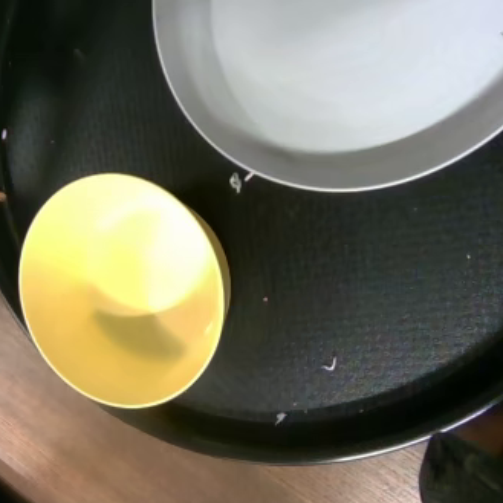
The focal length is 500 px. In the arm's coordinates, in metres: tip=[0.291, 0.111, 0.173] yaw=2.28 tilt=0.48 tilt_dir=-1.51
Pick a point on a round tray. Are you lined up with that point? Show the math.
Round tray: pixel (424, 283)
Spot straight below the gripper: (314, 296)
Error right in the picture: about 0.052 m
Error up in the picture: about 0.010 m
Picture right, in the arm's axes = (cos(yaw), sin(yaw)) = (cos(2.28), sin(2.28)) = (-0.651, 0.759)
Picture up, in the arm's axes = (-sin(yaw), cos(yaw)) = (-0.759, -0.651)
Move = error right * picture right + error up * picture up = 0.052 * (-0.651, 0.759) + 0.010 * (-0.759, -0.651) = (-0.041, 0.033) m
New position = tip + move = (0.291, 0.111) + (-0.041, 0.033) = (0.250, 0.144) m
Length of the move = sqrt((-0.041)^2 + 0.033^2) = 0.053 m
Lined up (within 0.02 m)? 0.053 >= 0.02, so no
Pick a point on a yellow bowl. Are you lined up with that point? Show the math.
Yellow bowl: pixel (121, 265)
Spot straight below the gripper: (314, 296)
Error right in the picture: about -0.114 m
Error up in the picture: about 0.010 m
Picture right, in the arm's axes = (cos(yaw), sin(yaw)) = (cos(2.28), sin(2.28)) = (-0.651, 0.759)
Picture up, in the arm's axes = (-sin(yaw), cos(yaw)) = (-0.759, -0.651)
Move = error right * picture right + error up * picture up = -0.114 * (-0.651, 0.759) + 0.010 * (-0.759, -0.651) = (0.067, -0.093) m
New position = tip + move = (0.291, 0.111) + (0.067, -0.093) = (0.358, 0.018) m
Length of the move = sqrt(0.067^2 + (-0.093)^2) = 0.115 m
Lined up (within 0.02 m)? 0.115 >= 0.02, so no
